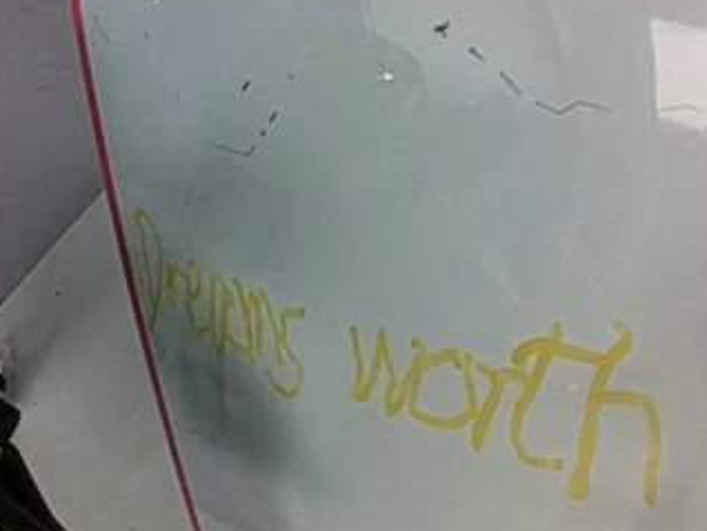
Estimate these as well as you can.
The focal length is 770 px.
Q1. Compute the depth of the whiteboard located at (563, 114) in camera coordinates. Give it in inches.
A1. 5.4 inches

Q2. Out of the spot at (528, 503) and the spot at (267, 178), which is closer in?
A2. the spot at (528, 503)

Q3. Quick one: depth of the spot at (603, 138), in inches?
A3. 5.2 inches

